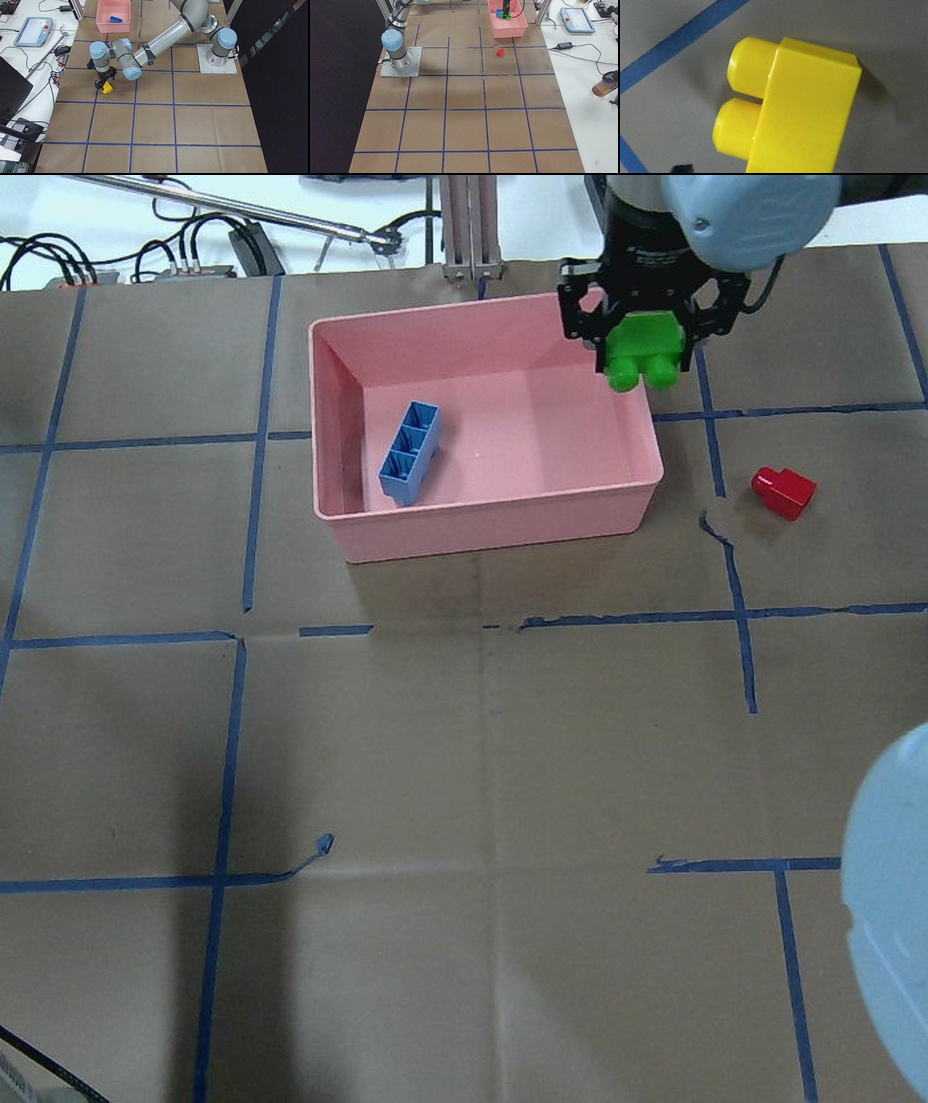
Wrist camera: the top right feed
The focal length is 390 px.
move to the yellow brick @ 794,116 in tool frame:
left: 0.8 centimeters, then up: 1.9 centimeters, then forward: 1.1 centimeters
